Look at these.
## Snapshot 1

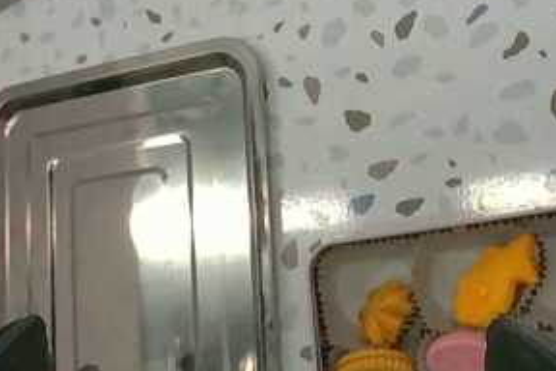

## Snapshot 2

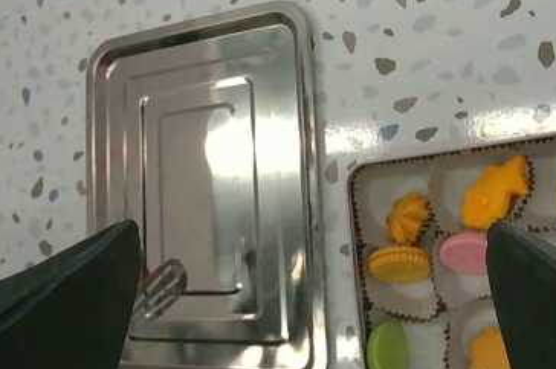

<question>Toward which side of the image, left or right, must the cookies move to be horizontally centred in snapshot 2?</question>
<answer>Left</answer>
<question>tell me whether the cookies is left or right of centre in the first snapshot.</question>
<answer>Right</answer>
